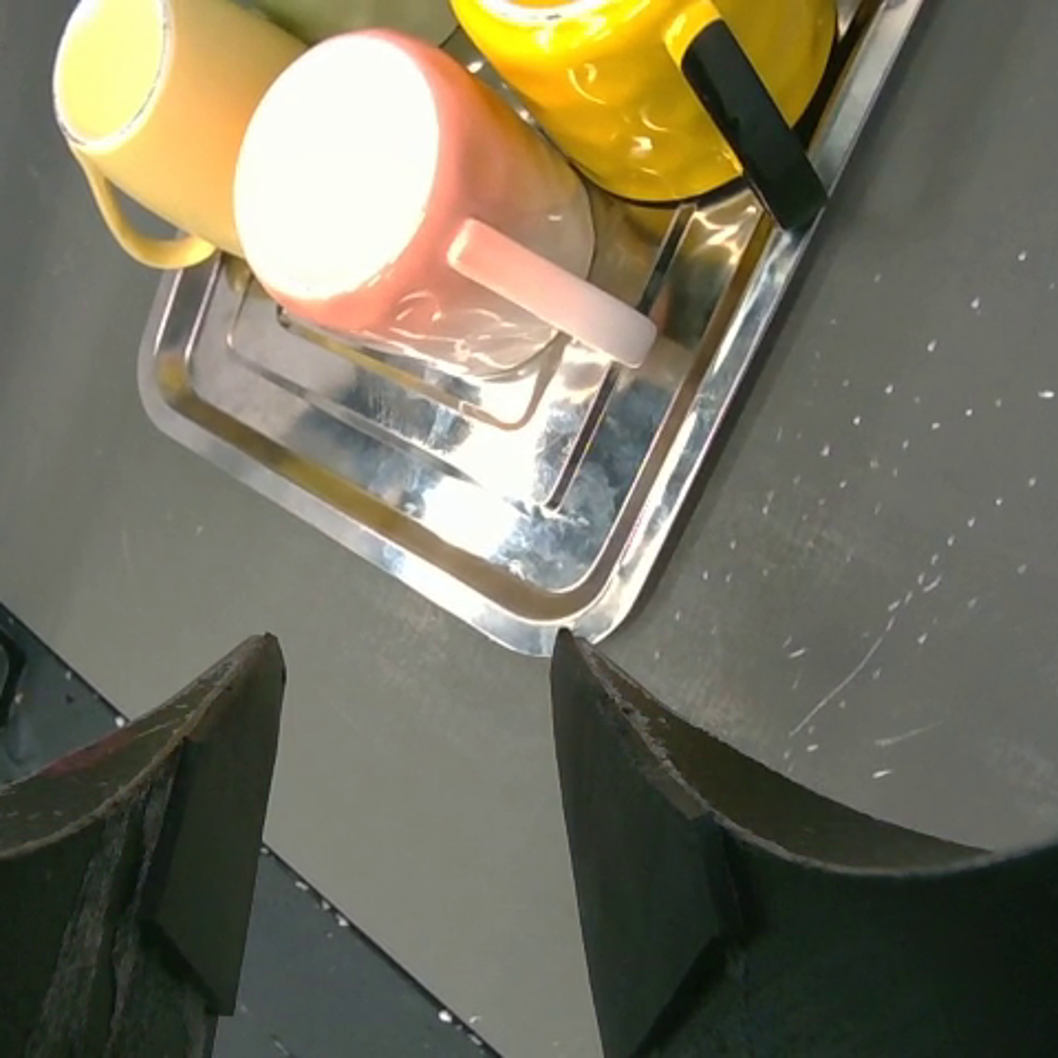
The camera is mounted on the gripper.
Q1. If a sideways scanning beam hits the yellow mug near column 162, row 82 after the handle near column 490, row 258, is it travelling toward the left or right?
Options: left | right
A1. left

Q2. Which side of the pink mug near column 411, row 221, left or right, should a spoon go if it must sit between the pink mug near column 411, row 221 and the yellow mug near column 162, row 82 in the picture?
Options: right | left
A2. left

